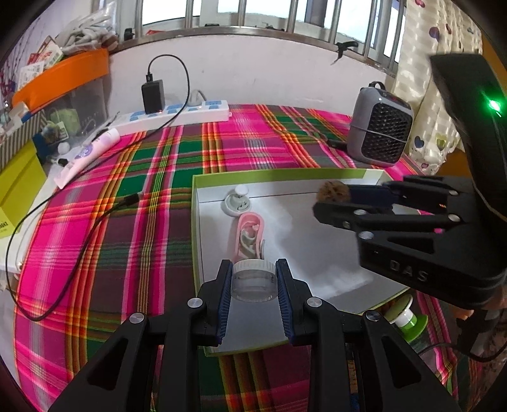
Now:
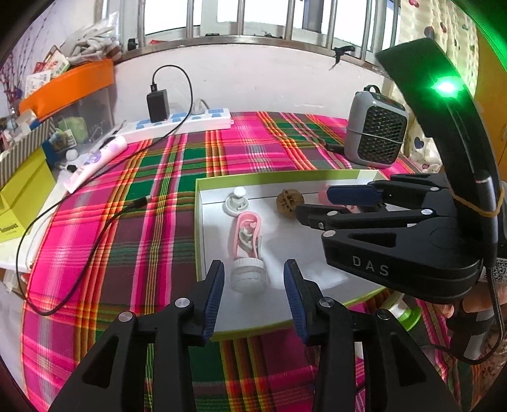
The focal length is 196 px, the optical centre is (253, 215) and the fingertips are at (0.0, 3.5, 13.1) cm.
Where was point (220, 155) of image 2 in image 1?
[217, 148]
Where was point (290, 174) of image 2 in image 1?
[293, 172]
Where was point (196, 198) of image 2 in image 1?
[193, 195]
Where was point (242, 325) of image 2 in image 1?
[244, 339]
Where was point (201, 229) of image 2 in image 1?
[198, 230]
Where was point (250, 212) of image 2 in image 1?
[252, 213]
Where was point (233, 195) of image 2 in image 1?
[233, 194]
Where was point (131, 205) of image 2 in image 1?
[123, 202]
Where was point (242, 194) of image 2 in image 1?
[243, 193]
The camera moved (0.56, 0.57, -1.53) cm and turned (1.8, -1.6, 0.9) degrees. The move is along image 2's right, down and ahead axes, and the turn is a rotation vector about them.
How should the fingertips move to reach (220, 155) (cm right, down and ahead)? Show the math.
In image 1: (217, 148)
Lens distortion: small
With the camera's turn undone = (217, 148) rotated by (-1.8, 1.6, -0.9) degrees = (222, 156)
Disparity in x = 222 - 220 = 2 px, too small to triangulate
Depth by eye ≈ 28.8 cm
Right of the camera ≈ -5.2 cm
Down from the camera ≈ -9.3 cm
From the fingertips = (right, down, depth) - fingertips = (-5.2, -9.3, 28.8) - (0.0, 3.5, 13.1) = (-5.2, -12.8, 15.7) cm
Is that point where the fingertips would close? no
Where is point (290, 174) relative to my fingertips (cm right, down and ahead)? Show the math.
In image 1: (293, 172)
Lens distortion: small
With the camera's turn undone = (293, 172) rotated by (-1.8, 1.6, -0.9) degrees = (298, 178)
Disparity in x = 298 - 290 = 8 px, too small to triangulate
Depth by eye ≈ 20.8 cm
Right of the camera ≈ 4.0 cm
Down from the camera ≈ -4.5 cm
From the fingertips = (right, down, depth) - fingertips = (4.0, -4.5, 20.8) - (0.0, 3.5, 13.1) = (4.0, -8.0, 7.7) cm
Is that point where the fingertips would close? no
